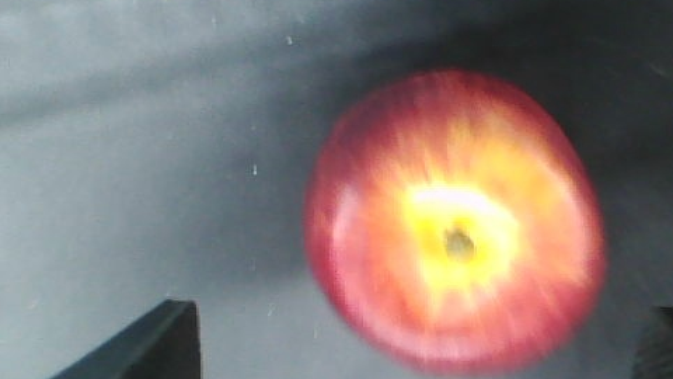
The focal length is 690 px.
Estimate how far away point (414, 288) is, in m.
0.163
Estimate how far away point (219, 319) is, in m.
0.226
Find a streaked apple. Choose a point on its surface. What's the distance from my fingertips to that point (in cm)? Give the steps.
Where the fingertips would meet: pixel (428, 354), depth ≈ 12.0 cm
Streaked apple: pixel (454, 225), depth ≈ 16.1 cm
Forward = object depth − fingertip depth = 16.1 − 12.0 = 4.1 cm
Right of the fingertips ≈ 0.6 cm
Down from the fingertips ≈ -2.0 cm
Straight-line distance = √(forward² + right² + down²) = √(4.1² + 0.6² + (-2.0)²) = 4.6 cm
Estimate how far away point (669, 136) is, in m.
0.235
